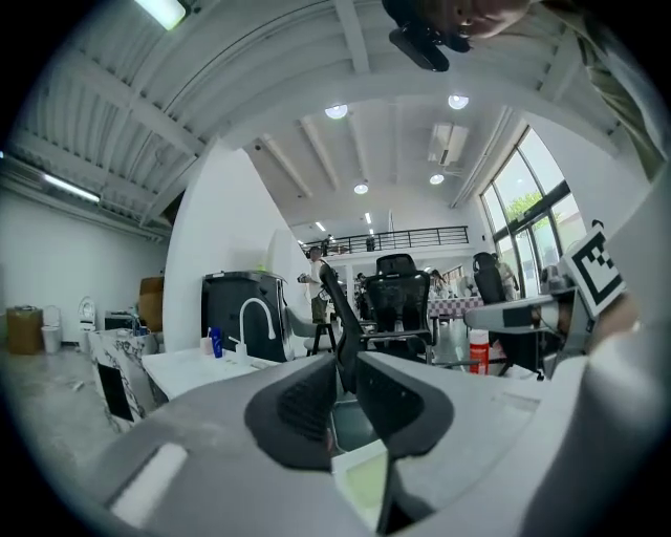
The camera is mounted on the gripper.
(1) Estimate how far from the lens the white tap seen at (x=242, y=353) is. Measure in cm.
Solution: 66.8cm.
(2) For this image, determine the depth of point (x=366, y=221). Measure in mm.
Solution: 7024mm.
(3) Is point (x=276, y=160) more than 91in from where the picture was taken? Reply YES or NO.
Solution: YES.
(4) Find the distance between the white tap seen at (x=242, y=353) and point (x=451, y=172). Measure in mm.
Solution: 6868mm.
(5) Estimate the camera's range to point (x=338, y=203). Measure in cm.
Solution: 679.5cm.
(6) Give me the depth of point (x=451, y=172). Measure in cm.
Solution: 425.4cm.
